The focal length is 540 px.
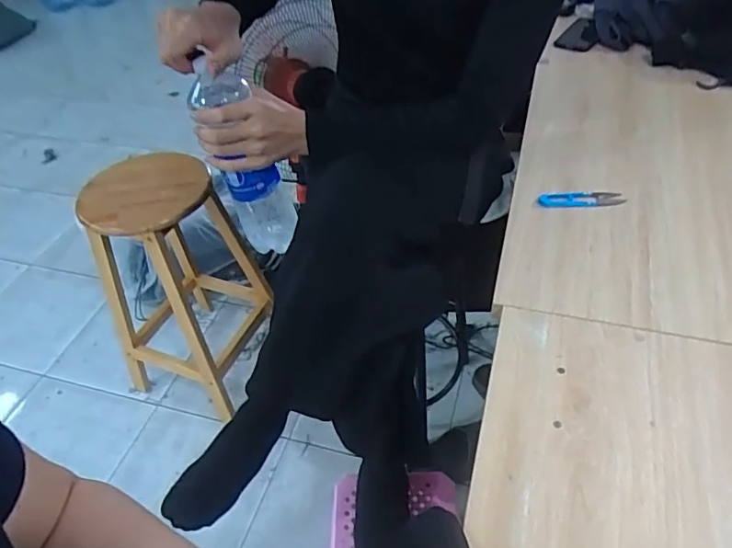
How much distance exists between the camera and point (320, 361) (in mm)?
816

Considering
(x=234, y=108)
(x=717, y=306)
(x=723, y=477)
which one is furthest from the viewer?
(x=234, y=108)

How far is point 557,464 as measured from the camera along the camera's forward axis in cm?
50.9

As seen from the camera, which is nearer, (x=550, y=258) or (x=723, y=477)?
(x=723, y=477)

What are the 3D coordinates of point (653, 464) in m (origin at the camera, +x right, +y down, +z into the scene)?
(0.265, 0.176, 0.499)

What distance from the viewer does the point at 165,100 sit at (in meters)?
2.565

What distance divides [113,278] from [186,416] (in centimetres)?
44.0

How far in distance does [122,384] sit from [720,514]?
1.422 metres

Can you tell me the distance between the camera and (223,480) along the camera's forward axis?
0.851 metres

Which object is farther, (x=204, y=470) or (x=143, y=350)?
(x=143, y=350)

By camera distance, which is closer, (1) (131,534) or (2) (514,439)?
(1) (131,534)

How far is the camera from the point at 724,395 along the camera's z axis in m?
0.544

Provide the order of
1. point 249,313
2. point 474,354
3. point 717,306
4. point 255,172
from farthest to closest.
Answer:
1. point 249,313
2. point 474,354
3. point 255,172
4. point 717,306

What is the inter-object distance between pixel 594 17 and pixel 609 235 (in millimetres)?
725

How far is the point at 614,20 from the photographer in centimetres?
116.8

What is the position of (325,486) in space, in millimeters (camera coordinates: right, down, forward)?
(-97, 503, 1278)

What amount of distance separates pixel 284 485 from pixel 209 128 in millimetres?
904

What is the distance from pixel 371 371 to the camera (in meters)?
0.723

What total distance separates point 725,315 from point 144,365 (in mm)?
1317

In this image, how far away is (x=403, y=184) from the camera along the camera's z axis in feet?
2.548

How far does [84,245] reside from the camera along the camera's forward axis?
6.281 feet

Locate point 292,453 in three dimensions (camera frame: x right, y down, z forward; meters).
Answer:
(-0.181, 0.444, 1.337)

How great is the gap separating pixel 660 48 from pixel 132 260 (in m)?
1.426
